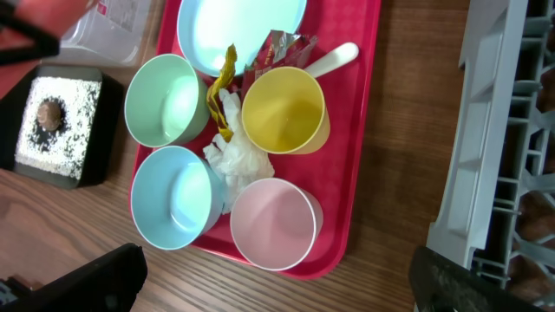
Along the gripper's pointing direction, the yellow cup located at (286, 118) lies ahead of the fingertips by 22.7 cm.
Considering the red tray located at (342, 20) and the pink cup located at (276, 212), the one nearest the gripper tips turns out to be the pink cup.
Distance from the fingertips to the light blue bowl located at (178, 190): 30.9 cm.
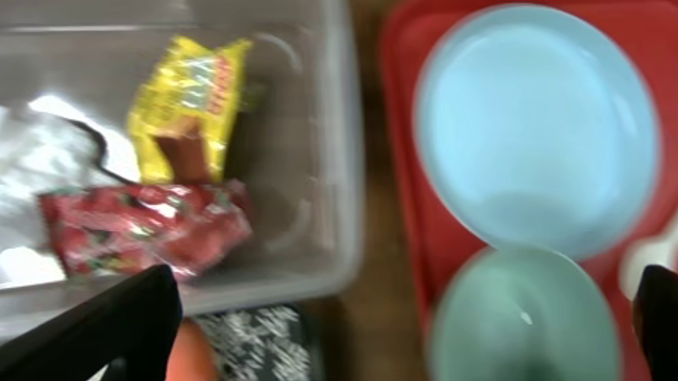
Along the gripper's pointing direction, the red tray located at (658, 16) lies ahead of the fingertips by 33.1 cm.
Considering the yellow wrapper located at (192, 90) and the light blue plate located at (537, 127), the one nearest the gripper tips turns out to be the yellow wrapper.
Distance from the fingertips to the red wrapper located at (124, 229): 22.6 cm.
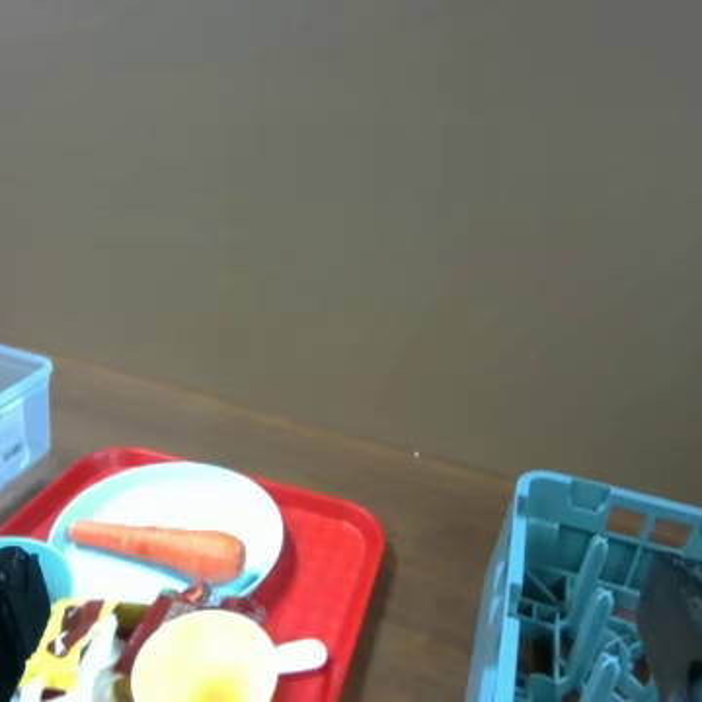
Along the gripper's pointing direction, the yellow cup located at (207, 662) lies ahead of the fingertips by 18.2 cm.
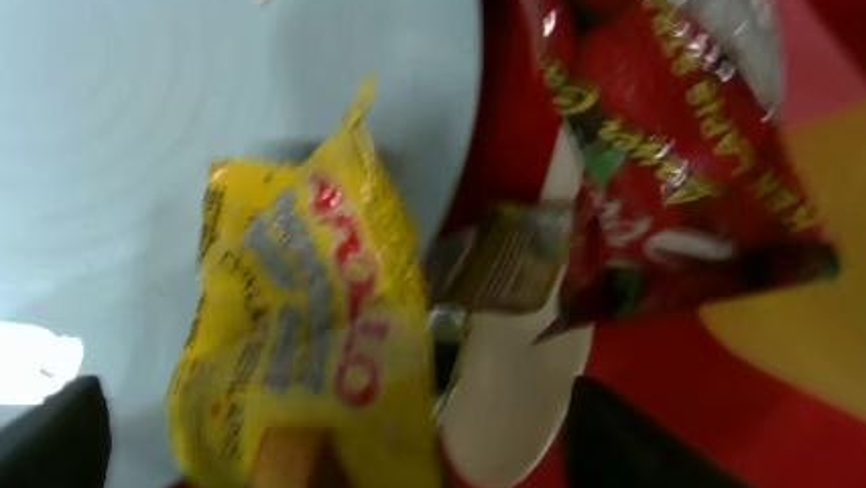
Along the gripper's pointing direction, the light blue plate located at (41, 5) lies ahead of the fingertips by 7.4 cm.
